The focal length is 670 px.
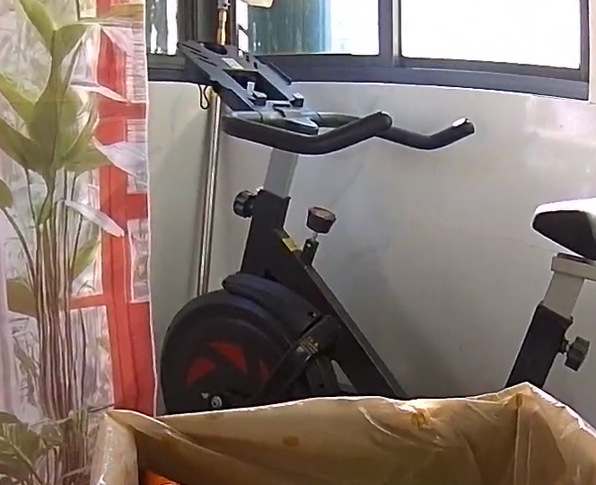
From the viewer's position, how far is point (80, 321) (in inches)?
39.90

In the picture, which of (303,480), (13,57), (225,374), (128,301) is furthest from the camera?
(225,374)

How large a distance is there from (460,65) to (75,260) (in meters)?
0.933

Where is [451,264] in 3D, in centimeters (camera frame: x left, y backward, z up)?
(-31.6, -136.8, -3.7)

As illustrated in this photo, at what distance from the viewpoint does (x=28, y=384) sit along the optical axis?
3.071ft

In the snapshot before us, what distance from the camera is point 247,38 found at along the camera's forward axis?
5.789ft

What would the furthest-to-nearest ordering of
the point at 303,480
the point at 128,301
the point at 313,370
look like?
the point at 313,370 > the point at 128,301 > the point at 303,480

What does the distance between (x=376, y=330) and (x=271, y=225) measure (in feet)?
1.248

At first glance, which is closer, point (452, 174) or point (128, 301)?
point (128, 301)

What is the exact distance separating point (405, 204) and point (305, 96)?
335 mm

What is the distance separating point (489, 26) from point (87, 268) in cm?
100.3

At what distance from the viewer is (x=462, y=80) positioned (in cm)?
138.5

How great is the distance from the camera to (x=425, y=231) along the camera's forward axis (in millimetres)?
1395

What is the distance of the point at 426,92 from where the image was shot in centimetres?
135.1

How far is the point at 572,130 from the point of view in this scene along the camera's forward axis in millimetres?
1197

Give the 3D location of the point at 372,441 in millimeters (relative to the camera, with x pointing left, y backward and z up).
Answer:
(-50, -425, -127)

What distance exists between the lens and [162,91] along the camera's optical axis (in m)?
1.521

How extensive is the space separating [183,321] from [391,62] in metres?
0.760

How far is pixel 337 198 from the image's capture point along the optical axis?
59.73 inches

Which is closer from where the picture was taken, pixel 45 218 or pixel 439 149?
pixel 45 218

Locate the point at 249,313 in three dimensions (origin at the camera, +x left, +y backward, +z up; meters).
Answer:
(0.095, -1.305, -0.137)

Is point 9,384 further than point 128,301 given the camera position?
No

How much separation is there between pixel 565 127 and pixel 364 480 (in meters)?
0.985
